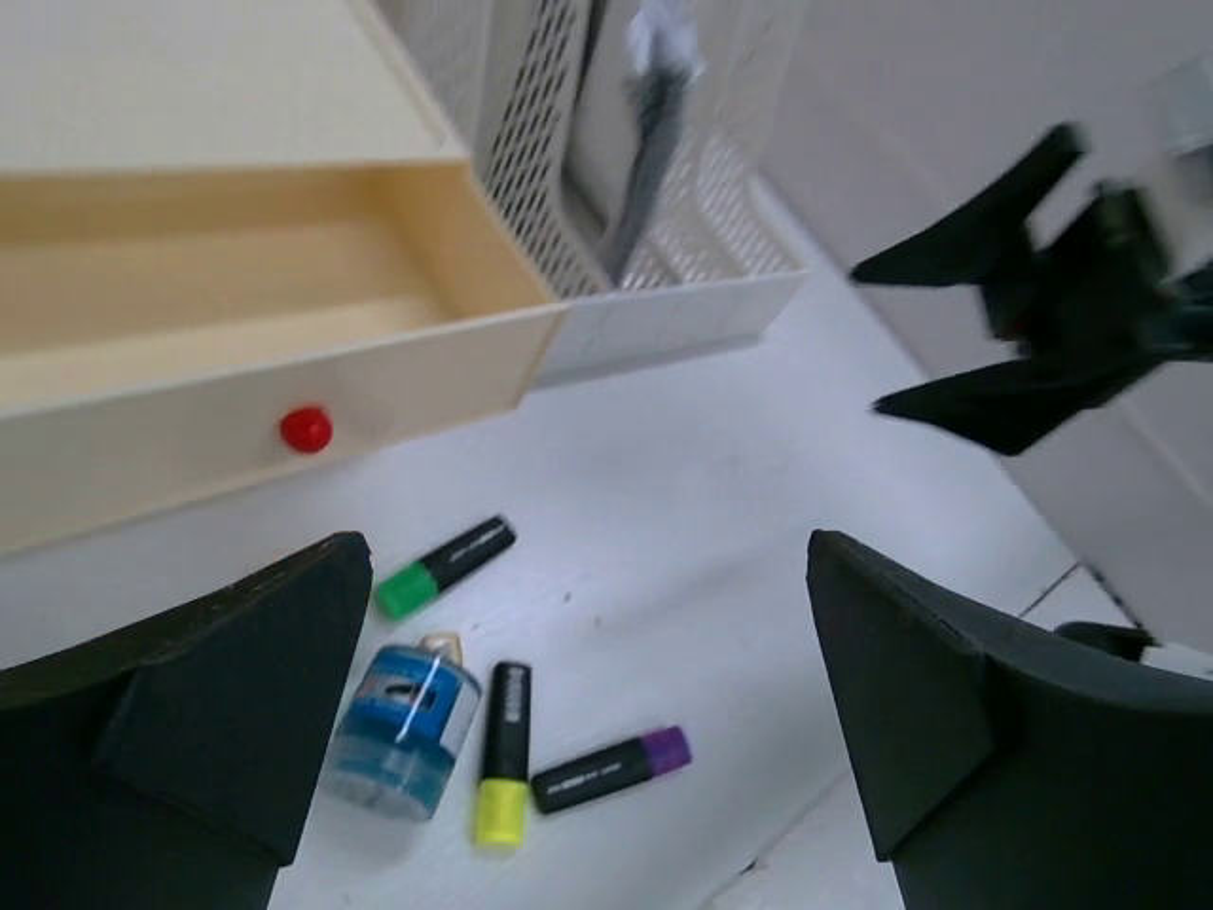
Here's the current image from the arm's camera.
> How far apart, point to point, are the yellow-capped marker near <506, 734> and the red round knob near <306, 427>? Reply in plain English.
Measured point to point, the yellow-capped marker near <506, 734> and the red round knob near <306, 427> are 24.0 centimeters apart.
> gripper aperture needed for the red round knob? Reply in plain English.
The physical width of the red round knob comes out to 1.8 centimeters.
> Work out whether the drawer box or the yellow-capped marker near <506, 734> is the more distant one. Reply in plain English.
Depth comparison of the drawer box and the yellow-capped marker near <506, 734>: the farther is the yellow-capped marker.
> What is the distance between the camera and the red round knob? Reply in plain English.
The depth of the red round knob is 27.7 centimeters.
